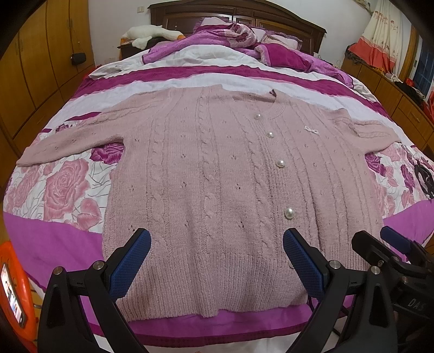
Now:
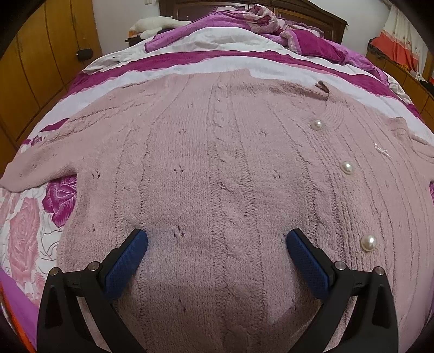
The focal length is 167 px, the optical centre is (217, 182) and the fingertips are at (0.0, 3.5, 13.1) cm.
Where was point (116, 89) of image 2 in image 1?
[135, 95]
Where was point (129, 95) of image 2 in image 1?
[145, 100]
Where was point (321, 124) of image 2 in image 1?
[260, 116]
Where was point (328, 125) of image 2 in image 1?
[266, 116]
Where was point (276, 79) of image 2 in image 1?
[238, 91]
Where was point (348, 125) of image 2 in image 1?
[284, 116]
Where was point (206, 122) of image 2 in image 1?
[194, 118]
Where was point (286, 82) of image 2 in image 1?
[244, 92]
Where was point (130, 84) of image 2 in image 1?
[143, 92]
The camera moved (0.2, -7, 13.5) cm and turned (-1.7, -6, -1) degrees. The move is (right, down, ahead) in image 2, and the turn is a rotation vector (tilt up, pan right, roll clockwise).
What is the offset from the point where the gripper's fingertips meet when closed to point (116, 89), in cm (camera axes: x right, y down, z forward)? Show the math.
Same point in image 1: (135, 95)
Lens distortion: too large to triangulate
Estimated depth ≈ 19.4 cm
Right of the camera ≈ -15.5 cm
Down from the camera ≈ -14.3 cm
From the fingertips = (right, down, depth) - fingertips = (-15.5, -14.3, 19.4) - (0.0, 3.5, 13.1) = (-15.5, -17.8, 6.3) cm
Between the fingers? no
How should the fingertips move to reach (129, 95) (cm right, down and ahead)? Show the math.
Same point in image 1: (145, 100)
Lens distortion: large, but it mostly cancels out here
Without the rotation = (145, 100) rotated by (1.7, 6, 1) degrees = (165, 96)
Parallax in x = 165 - 129 = 36 px
Pixels from centre = 165 - 217 = -52 px
Depth = (focal length * move right - pixels from centre * move ahead) / parallax = (167 * 0.2 - (-52) * 13.5) / 36 = (33.4 - (-702)) / 36 = 735.4 / 36 = 20.4 cm
Right of the camera ≈ -13.3 cm
Down from the camera ≈ -13.3 cm
From the fingertips = (right, down, depth) - fingertips = (-13.3, -13.3, 20.4) - (0.0, 3.5, 13.1) = (-13.3, -16.8, 7.3) cm
Between the fingers? no
